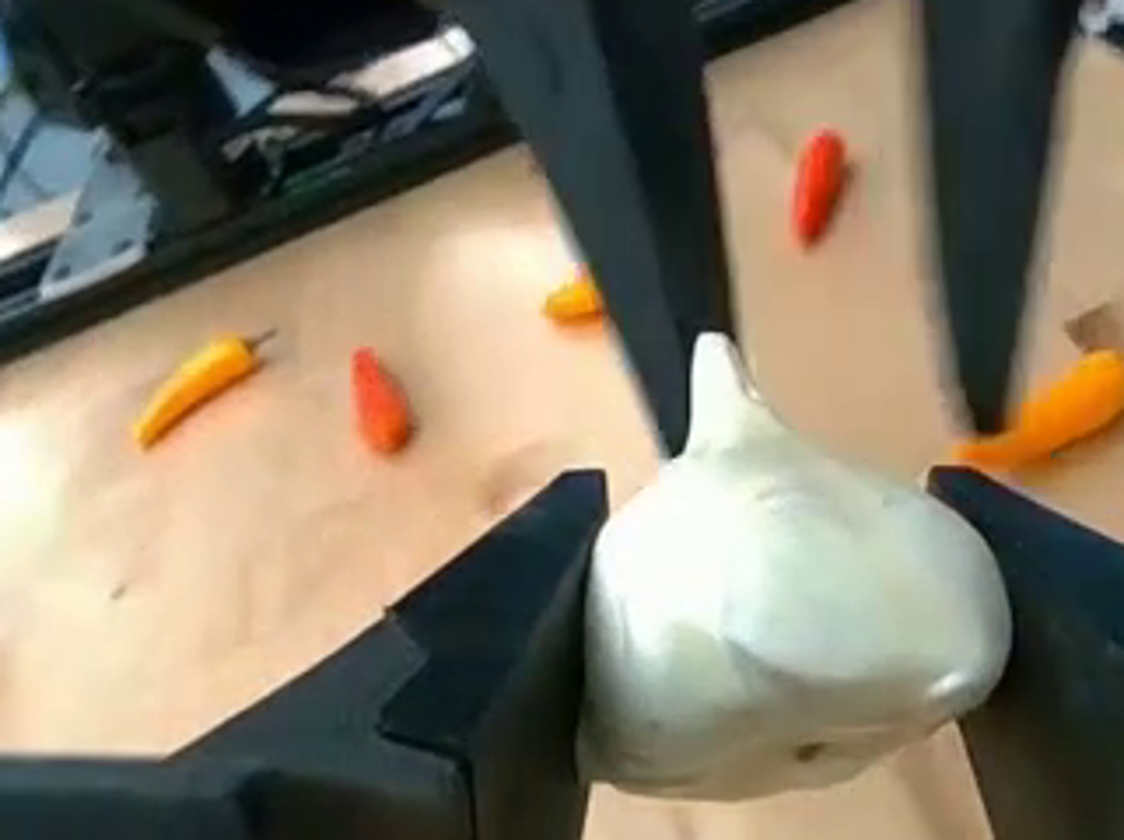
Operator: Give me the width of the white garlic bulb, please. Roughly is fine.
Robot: For the white garlic bulb, the width is 3 centimetres.
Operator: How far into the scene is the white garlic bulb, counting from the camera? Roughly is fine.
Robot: The camera sees the white garlic bulb at a depth of 8 centimetres.
